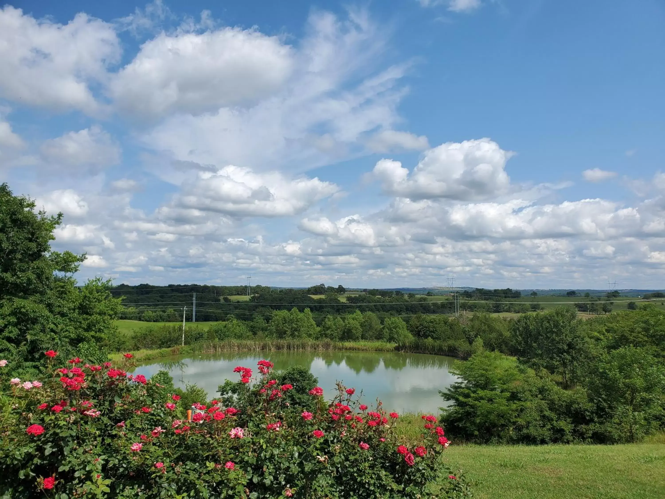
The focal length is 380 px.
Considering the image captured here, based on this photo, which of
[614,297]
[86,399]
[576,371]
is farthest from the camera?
[614,297]

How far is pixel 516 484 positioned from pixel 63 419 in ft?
18.2

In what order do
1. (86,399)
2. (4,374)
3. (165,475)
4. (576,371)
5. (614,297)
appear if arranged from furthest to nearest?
(614,297) → (576,371) → (4,374) → (86,399) → (165,475)

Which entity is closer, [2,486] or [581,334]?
[2,486]

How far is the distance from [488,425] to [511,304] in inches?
2359

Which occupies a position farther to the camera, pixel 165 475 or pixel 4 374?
pixel 4 374

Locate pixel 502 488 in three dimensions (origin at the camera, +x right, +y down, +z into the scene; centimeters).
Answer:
(228, 321, 512)

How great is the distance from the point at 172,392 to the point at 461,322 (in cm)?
4328

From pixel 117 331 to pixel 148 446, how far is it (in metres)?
28.8

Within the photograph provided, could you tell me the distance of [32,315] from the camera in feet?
43.9

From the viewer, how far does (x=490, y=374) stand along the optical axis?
12.4 m

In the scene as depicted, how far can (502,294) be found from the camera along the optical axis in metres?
75.2

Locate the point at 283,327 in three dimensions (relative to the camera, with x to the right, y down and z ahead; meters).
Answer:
(-6.17, 9.70, 47.78)

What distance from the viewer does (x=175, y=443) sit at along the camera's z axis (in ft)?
9.11

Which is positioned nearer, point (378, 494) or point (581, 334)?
point (378, 494)

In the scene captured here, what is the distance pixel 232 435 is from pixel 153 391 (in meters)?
1.11

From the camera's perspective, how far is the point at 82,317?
1806 cm

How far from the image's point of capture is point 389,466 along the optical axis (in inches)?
116

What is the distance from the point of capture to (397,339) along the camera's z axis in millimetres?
46000

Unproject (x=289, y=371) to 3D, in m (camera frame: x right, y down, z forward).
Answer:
(-1.42, 4.07, 12.73)

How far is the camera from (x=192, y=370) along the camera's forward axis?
2936cm

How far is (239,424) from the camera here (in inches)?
125

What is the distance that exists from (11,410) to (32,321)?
1323 cm
